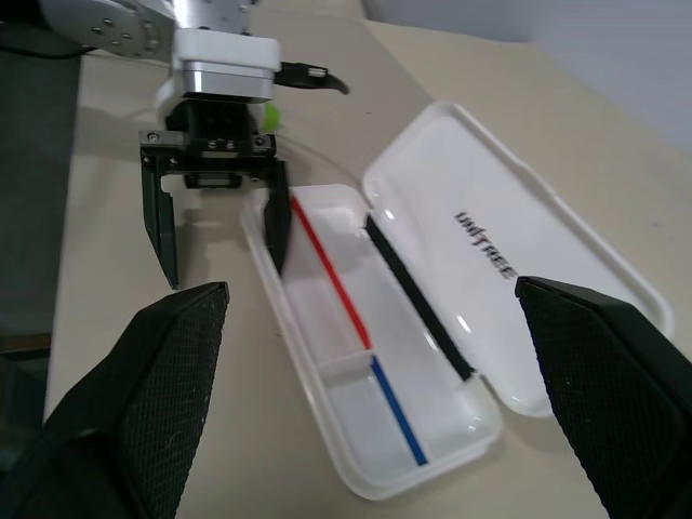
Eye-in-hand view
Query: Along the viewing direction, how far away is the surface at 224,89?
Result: 21.8 cm
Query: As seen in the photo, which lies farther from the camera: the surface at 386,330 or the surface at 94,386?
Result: The surface at 386,330
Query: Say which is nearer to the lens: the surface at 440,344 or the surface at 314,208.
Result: The surface at 440,344
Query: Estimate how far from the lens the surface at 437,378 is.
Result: 24.5 cm
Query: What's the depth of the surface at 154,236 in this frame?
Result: 25.0 cm
